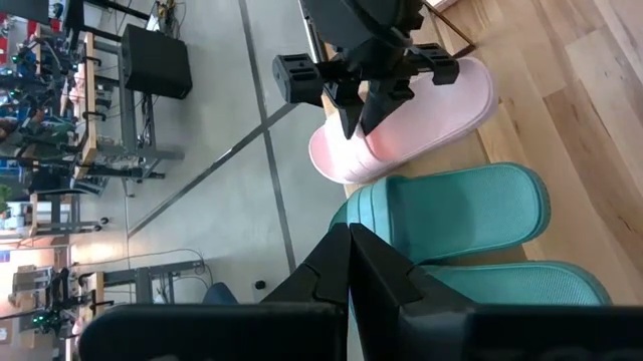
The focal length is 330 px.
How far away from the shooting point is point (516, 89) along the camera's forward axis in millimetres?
448

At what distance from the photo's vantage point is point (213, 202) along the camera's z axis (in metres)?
2.955

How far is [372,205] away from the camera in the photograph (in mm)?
362

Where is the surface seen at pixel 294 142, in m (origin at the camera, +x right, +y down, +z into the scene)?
(-0.191, -0.268, 2.163)

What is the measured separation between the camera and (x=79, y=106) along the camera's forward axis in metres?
2.828

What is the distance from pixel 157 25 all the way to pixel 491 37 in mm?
4302

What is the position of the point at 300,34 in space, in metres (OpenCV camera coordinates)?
(-0.153, -0.999, 2.176)

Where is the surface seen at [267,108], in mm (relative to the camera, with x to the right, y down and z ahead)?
(-413, -550, 2405)

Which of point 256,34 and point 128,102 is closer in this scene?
point 256,34

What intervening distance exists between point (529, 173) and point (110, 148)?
3536mm

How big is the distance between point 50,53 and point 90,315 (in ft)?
8.480

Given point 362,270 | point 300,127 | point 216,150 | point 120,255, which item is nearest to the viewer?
point 362,270

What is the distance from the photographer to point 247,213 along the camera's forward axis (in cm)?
255.2

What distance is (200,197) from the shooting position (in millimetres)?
3140

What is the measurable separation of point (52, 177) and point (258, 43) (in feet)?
9.734

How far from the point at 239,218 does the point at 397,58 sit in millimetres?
2504

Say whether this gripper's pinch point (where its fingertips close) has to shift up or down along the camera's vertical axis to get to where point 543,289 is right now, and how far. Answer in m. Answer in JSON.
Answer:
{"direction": "down", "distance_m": 0.070}

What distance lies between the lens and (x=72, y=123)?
2.870 m

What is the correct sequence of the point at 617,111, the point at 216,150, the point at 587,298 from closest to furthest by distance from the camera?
the point at 587,298 → the point at 617,111 → the point at 216,150

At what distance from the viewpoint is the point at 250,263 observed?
2.482 metres

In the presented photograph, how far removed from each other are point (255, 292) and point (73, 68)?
107.31 inches

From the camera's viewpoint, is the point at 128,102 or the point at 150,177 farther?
the point at 150,177

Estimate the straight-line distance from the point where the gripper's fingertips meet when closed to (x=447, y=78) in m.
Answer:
0.235

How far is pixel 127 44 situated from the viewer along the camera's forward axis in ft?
10.045

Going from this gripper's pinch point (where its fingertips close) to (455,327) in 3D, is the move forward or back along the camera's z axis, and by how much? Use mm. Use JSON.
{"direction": "back", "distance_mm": 69}

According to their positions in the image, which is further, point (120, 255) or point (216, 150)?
point (120, 255)

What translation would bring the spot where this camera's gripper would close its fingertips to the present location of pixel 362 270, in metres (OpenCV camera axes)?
(0.000, 0.003, -0.028)
